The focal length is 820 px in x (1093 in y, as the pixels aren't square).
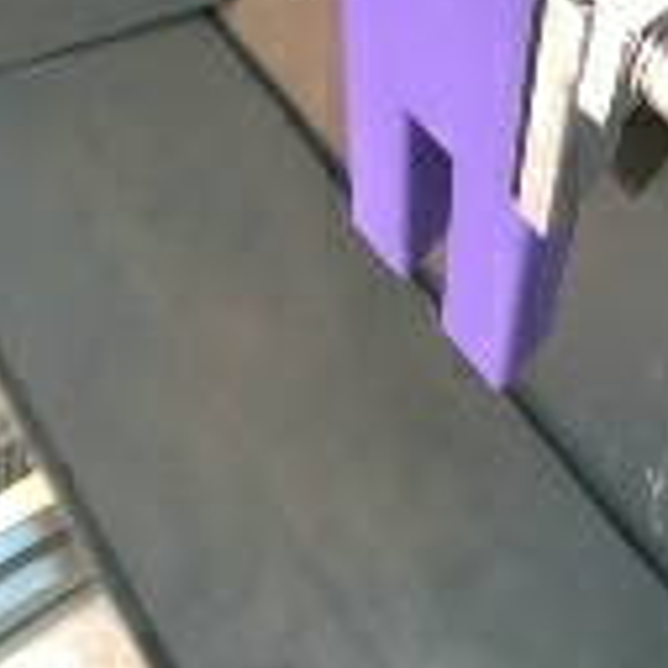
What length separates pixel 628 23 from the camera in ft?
0.303

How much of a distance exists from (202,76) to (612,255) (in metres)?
0.276

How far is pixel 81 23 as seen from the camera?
54.2 cm

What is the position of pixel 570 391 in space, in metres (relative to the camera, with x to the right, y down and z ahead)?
(0.126, 0.023, 0.435)

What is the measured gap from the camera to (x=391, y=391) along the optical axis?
45.8 centimetres

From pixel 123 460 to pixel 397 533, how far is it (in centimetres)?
15.5

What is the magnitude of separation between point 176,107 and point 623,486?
1.050 ft

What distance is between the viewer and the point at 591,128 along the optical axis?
0.112 m

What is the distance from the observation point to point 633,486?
42.2 cm

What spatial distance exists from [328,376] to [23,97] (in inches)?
10.15

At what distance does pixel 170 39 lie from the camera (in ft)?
1.780

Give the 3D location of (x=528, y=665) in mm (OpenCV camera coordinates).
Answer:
(96, 122, 413)

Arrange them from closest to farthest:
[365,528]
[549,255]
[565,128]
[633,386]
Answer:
[565,128], [549,255], [633,386], [365,528]

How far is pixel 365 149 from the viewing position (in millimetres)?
176

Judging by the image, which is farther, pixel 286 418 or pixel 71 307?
pixel 71 307

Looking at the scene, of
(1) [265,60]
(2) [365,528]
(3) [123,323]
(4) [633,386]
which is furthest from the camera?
(1) [265,60]

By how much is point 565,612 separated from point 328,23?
28.2 centimetres

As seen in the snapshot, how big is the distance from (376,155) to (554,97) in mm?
72

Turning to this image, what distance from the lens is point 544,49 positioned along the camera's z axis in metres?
0.103

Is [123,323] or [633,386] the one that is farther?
[123,323]

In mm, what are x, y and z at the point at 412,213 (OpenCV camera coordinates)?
(18, -20, 180)

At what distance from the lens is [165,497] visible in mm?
463

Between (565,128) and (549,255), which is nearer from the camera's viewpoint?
(565,128)
